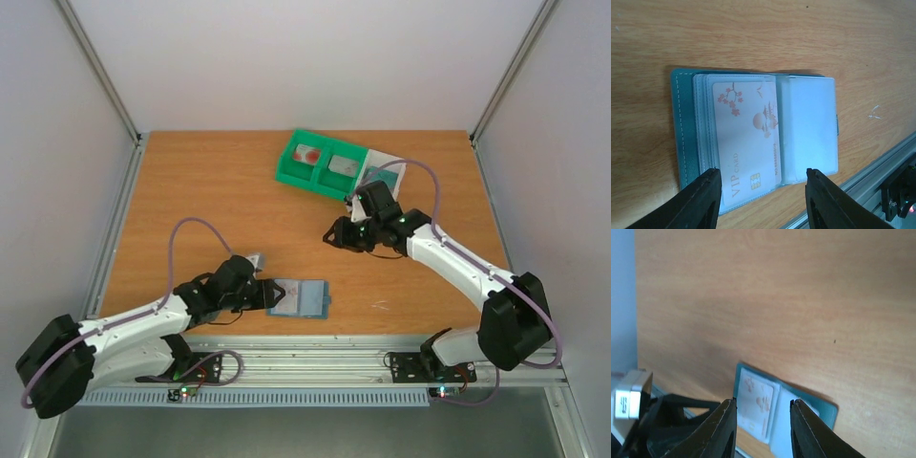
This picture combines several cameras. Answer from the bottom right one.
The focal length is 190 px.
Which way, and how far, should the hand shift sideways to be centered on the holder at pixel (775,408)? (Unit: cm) Right by 1.6 centimetres
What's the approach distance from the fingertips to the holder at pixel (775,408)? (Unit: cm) 11.5 centimetres
